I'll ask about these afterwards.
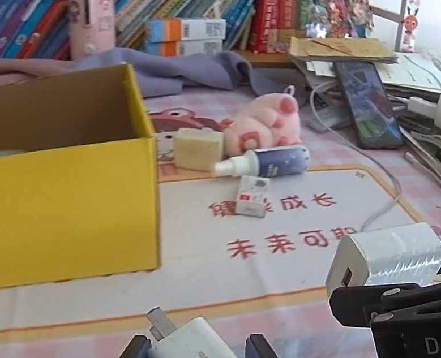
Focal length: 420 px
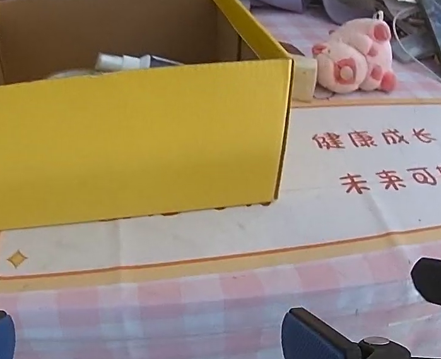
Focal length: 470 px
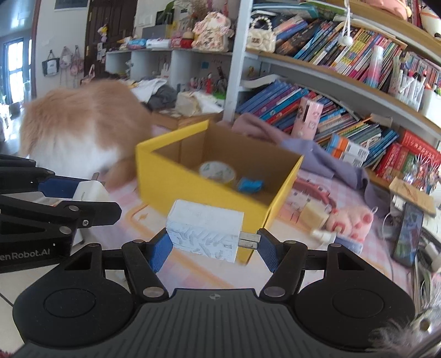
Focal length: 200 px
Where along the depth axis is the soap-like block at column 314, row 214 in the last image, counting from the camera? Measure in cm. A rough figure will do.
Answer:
37 cm
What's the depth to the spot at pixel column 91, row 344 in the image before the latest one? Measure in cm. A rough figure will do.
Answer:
29 cm
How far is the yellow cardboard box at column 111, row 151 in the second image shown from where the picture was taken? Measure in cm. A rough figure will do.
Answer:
30 cm
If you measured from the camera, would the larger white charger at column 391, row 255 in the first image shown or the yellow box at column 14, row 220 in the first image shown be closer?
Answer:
the larger white charger
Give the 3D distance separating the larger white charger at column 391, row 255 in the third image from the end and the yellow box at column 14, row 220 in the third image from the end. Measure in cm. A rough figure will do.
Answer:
25 cm
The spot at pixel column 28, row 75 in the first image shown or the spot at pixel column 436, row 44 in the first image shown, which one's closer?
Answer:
the spot at pixel column 28, row 75 in the first image shown
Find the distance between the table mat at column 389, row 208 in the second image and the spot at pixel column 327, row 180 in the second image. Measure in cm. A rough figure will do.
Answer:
6 cm
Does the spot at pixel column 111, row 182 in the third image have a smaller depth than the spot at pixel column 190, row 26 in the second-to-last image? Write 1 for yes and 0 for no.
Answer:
1
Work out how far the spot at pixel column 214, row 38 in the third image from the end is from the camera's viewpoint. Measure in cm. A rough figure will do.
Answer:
79 cm
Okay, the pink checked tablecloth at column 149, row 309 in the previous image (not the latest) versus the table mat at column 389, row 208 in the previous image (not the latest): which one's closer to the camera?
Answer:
the pink checked tablecloth
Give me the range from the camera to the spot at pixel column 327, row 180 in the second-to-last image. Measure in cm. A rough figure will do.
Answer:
39 cm
